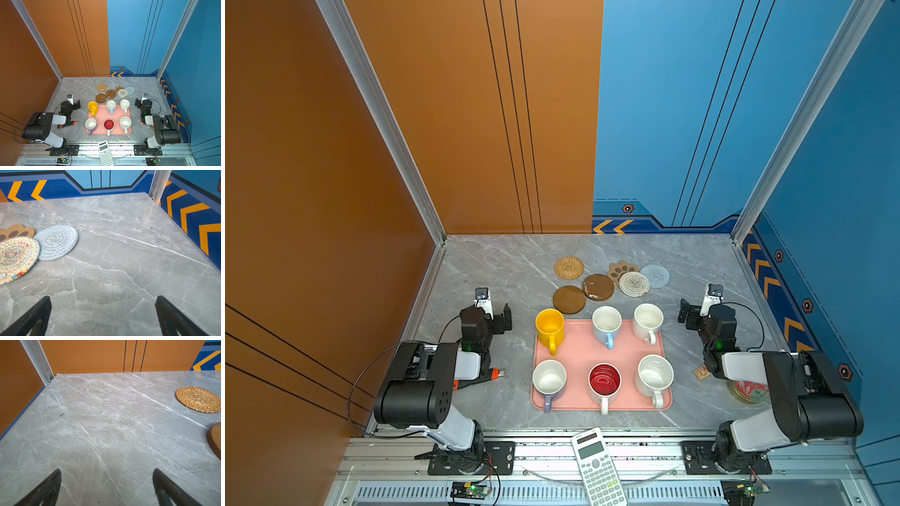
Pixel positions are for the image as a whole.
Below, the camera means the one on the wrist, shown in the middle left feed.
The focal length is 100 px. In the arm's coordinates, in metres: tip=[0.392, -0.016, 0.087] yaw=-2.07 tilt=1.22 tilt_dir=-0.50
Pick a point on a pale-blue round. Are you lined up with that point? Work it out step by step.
Pale-blue round: pixel (58, 241)
Where the gripper would land, going straight down: (104, 318)
Offset right in the image ≈ -0.108 m
Offset up in the image ≈ 0.142 m
Image right, in the arm's axes = (cos(yaw), sin(yaw)) = (cos(-2.07), sin(-2.07)) = (-0.479, -0.878)
Image up, in the arm's axes = (-sin(yaw), cos(yaw)) = (0.878, -0.479)
Move = offset right × image right + offset up × image up = -0.108 × (-0.479, -0.878) + 0.142 × (0.878, -0.479) = (0.176, 0.027) m
Goal = tip + move = (0.392, -0.016) + (0.176, 0.027) = (0.568, 0.011) m
Distance to move = √(0.176² + 0.027²) = 0.178 m
Lined up (within 0.02 m)? 0.178 ≥ 0.02, so no
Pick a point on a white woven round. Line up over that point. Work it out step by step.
White woven round: pixel (8, 261)
Where the gripper would land, going straight down: (104, 318)
Offset right in the image ≈ -0.187 m
Offset up in the image ≈ 0.088 m
Image right, in the arm's axes = (cos(yaw), sin(yaw)) = (cos(-2.07), sin(-2.07)) = (-0.479, -0.878)
Image up, in the arm's axes = (-sin(yaw), cos(yaw)) = (0.878, -0.479)
Move = offset right × image right + offset up × image up = -0.187 × (-0.479, -0.878) + 0.088 × (0.878, -0.479) = (0.167, 0.122) m
Goal = tip + move = (0.392, -0.016) + (0.167, 0.122) = (0.559, 0.106) m
Distance to move = √(0.167² + 0.122²) = 0.207 m
Lined up to begin with (within 0.02 m)? 0.207 ≥ 0.02, so no
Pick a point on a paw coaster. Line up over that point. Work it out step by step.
Paw coaster: pixel (8, 234)
Where the gripper would land, going straight down: (104, 318)
Offset right in the image ≈ -0.240 m
Offset up in the image ≈ 0.167 m
Image right, in the arm's axes = (cos(yaw), sin(yaw)) = (cos(-2.07), sin(-2.07)) = (-0.479, -0.878)
Image up, in the arm's axes = (-sin(yaw), cos(yaw)) = (0.878, -0.479)
Move = offset right × image right + offset up × image up = -0.240 × (-0.479, -0.878) + 0.167 × (0.878, -0.479) = (0.262, 0.131) m
Goal = tip + move = (0.392, -0.016) + (0.262, 0.131) = (0.654, 0.115) m
Distance to move = √(0.262² + 0.131²) = 0.293 m
Lined up to begin with (within 0.02 m)? 0.293 ≥ 0.02, so no
